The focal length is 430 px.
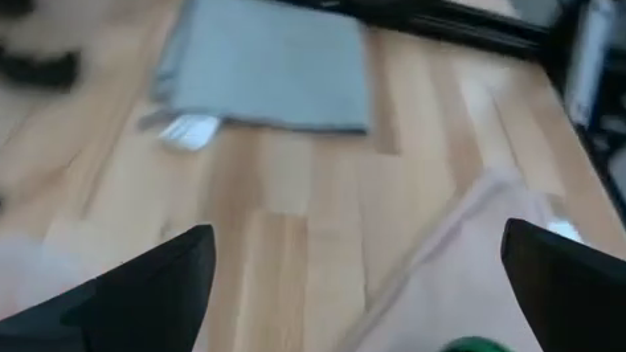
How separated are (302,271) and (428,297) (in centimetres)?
8.8

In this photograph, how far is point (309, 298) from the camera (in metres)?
0.29

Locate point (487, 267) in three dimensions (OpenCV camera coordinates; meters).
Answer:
(0.131, 0.069, 0.321)

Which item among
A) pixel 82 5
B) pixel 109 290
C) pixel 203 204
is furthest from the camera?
pixel 82 5

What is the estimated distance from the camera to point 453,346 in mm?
251

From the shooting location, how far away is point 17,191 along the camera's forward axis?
0.29 m

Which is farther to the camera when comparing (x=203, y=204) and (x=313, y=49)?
(x=313, y=49)

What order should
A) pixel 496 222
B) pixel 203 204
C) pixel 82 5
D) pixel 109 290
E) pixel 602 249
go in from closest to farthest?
pixel 109 290 < pixel 203 204 < pixel 496 222 < pixel 602 249 < pixel 82 5

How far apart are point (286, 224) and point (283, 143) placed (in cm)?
8.1

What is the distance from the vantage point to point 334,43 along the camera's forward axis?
0.46m

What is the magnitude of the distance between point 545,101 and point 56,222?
0.52 metres

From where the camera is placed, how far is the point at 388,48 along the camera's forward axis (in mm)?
499

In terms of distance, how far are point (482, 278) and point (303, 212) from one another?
0.14m

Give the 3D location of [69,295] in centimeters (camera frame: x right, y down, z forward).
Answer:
(-3.9, 1.9, 6.9)

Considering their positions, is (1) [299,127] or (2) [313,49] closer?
(1) [299,127]

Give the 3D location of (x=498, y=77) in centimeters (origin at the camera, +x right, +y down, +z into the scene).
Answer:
(22.7, -12.1, 51.7)

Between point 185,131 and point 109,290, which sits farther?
point 185,131

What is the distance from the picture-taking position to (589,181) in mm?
434

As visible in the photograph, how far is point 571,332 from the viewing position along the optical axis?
82 millimetres

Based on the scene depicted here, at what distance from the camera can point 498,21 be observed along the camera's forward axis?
0.55 metres

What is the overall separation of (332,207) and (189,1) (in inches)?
10.86

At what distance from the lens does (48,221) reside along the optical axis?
0.29 meters

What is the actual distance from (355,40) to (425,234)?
9.35 inches
